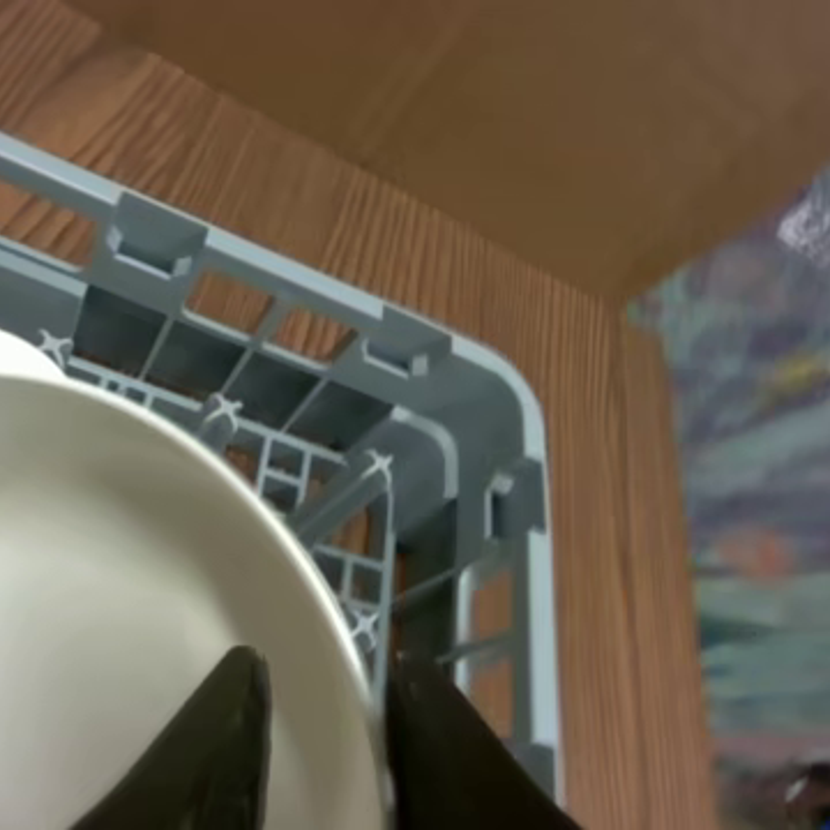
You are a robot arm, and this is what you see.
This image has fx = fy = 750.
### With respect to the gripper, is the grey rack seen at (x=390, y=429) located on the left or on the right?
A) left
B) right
B

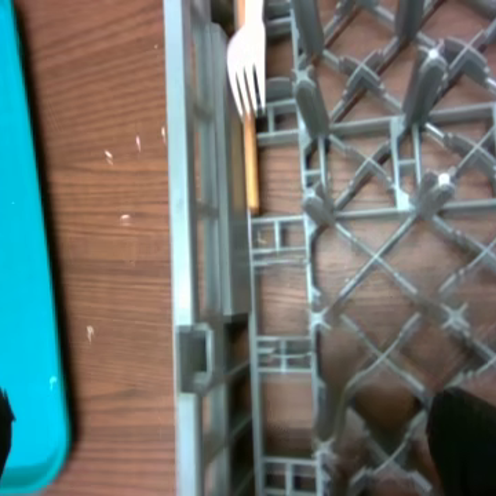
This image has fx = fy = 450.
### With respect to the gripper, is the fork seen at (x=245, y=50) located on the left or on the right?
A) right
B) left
A

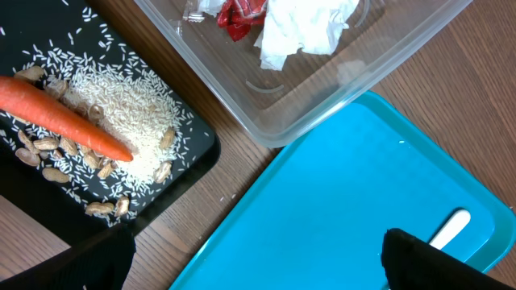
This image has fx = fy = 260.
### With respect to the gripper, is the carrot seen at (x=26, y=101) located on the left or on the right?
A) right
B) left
B

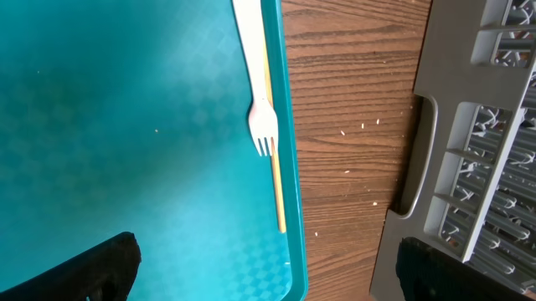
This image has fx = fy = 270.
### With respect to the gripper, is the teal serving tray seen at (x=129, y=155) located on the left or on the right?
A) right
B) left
B

